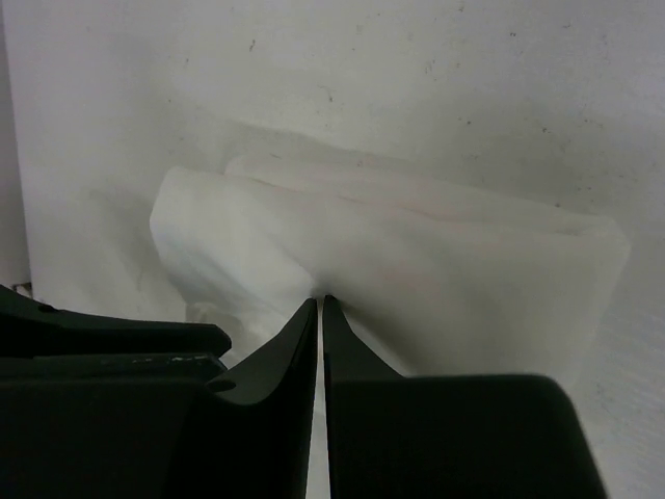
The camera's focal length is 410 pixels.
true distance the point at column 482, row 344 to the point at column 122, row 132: 277 millimeters.
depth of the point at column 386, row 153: 153 millimeters.
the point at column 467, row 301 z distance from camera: 129 millimeters.
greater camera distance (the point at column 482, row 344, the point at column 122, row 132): The point at column 122, row 132.
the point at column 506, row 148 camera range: 126 millimeters.
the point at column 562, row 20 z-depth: 111 millimeters.
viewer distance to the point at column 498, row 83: 124 millimeters.
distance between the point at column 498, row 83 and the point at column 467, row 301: 68 millimeters.
